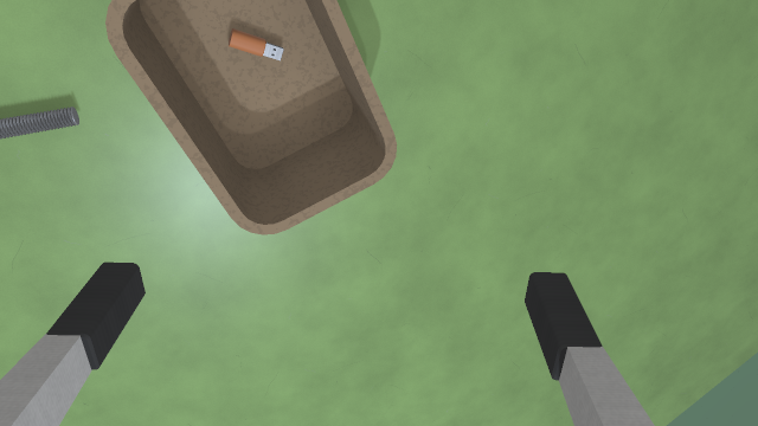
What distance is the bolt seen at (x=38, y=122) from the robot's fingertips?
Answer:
0.284 m
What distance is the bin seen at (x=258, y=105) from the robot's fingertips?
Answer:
0.266 m
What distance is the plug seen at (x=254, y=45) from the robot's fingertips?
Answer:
0.250 m
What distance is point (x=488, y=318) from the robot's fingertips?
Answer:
0.437 m
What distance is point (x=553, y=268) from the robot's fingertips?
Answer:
0.444 m
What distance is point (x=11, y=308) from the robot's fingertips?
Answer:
0.372 m
